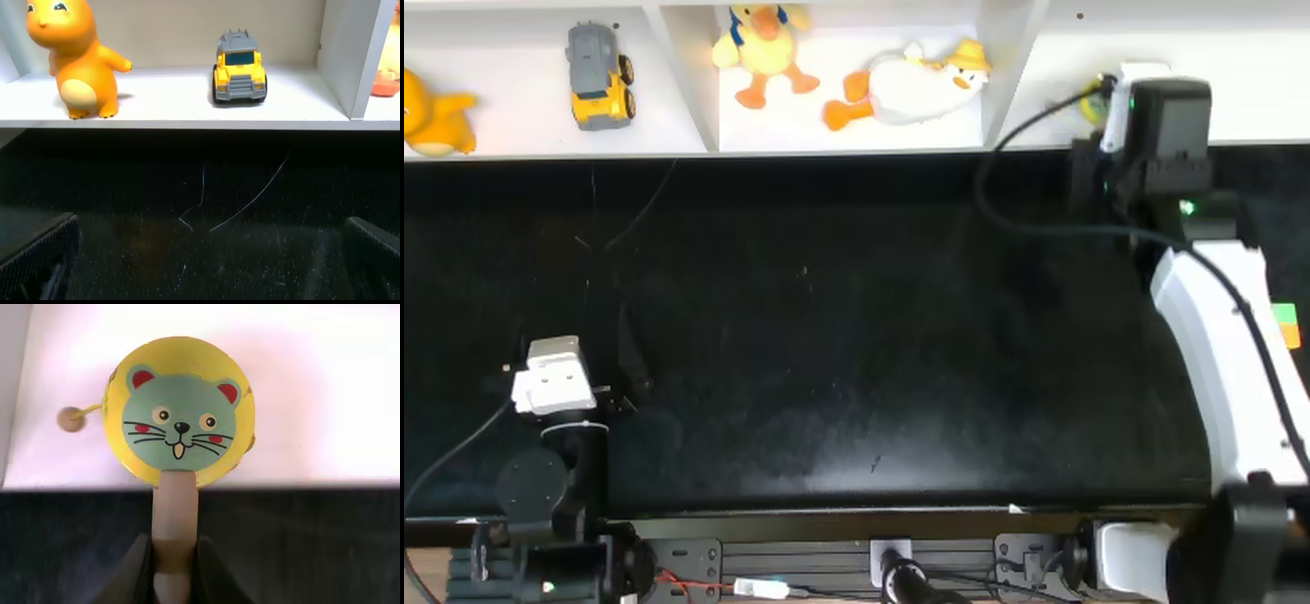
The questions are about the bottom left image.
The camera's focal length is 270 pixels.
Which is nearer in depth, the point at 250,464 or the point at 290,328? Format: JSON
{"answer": "point at 250,464"}
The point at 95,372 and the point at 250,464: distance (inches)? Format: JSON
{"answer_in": 5.4}
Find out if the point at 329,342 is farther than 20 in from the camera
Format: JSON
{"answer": false}
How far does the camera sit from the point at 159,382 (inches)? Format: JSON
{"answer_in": 4.4}
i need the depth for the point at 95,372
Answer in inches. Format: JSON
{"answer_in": 8.2}
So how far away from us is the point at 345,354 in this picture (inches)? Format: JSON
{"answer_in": 9.7}
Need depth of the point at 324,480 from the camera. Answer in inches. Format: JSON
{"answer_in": 8.2}
